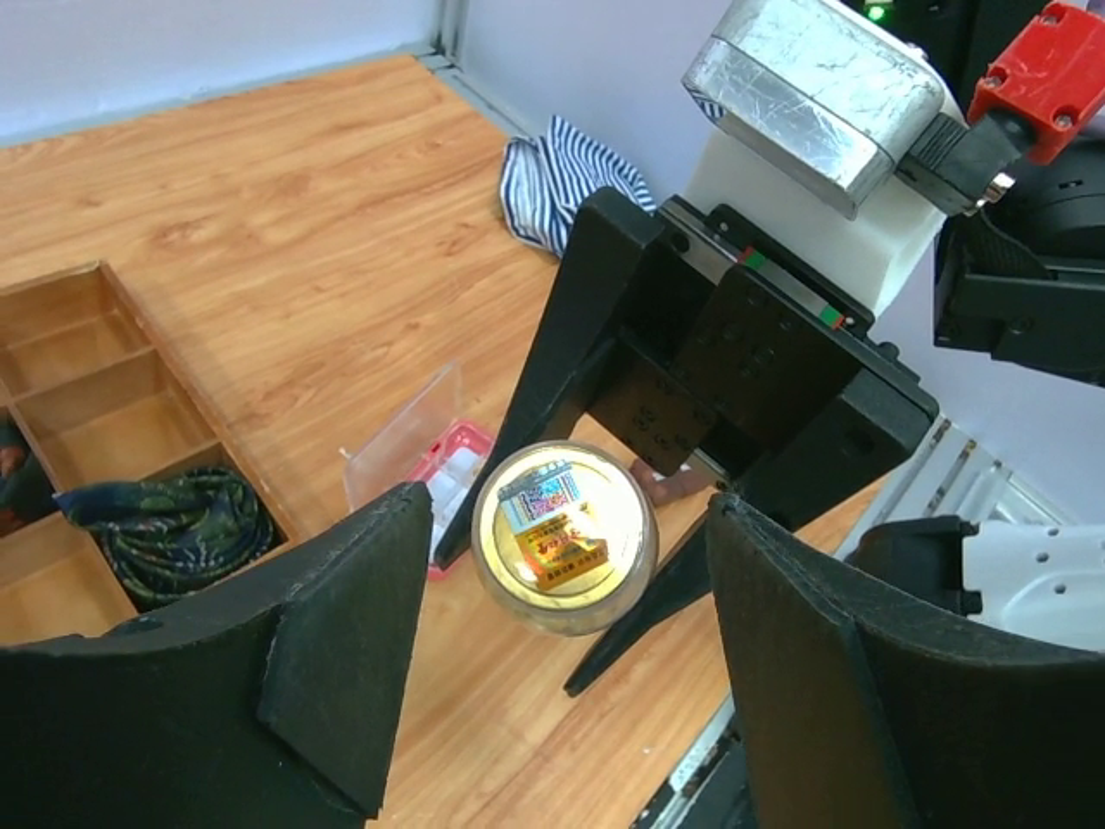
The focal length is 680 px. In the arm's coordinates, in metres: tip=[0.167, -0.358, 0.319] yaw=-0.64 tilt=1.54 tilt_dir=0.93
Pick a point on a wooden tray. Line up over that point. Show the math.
Wooden tray: at (106, 406)
Spot straight below the gripper: (557, 508)
Offset right in the picture ~ -0.240 m
Offset up in the picture ~ 0.193 m
Picture right, in the arm's axes = (cos(yaw), sin(yaw)) = (cos(-0.64), sin(-0.64)) = (0.802, -0.597)
Picture up, in the arm's axes = (-sin(yaw), cos(yaw)) = (0.597, 0.802)
Move = offset right * picture right + offset up * picture up = -0.240 * (0.802, -0.597) + 0.193 * (0.597, 0.802) = (-0.077, 0.298) m
Goal = tip + move = (0.167, -0.358) + (-0.077, 0.298) = (0.090, -0.060) m
Distance to move = sqrt((-0.077)**2 + 0.298**2) = 0.308 m
Lined up before the move (within 0.02 m)? 0.308 >= 0.02, so no
